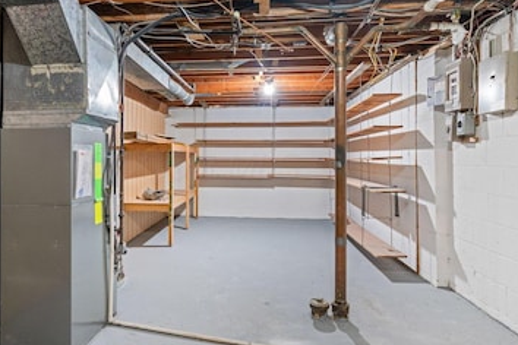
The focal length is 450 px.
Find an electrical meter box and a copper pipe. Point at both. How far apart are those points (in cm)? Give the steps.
Electrical meter box: at (499, 84), depth ≈ 279.2 cm
Copper pipe: at (341, 168), depth ≈ 307.0 cm
Offset in the image plane ≈ 105.2 cm
Depth offset = 307.0 − 279.2 = 27.8 cm
Straight-line distance = √(offset in the image plane² + depth offset²) = √(105.2² + 27.8²) = 108.8 cm
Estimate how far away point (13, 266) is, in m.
2.469
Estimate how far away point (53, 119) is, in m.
2.471
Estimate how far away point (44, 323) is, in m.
2.447
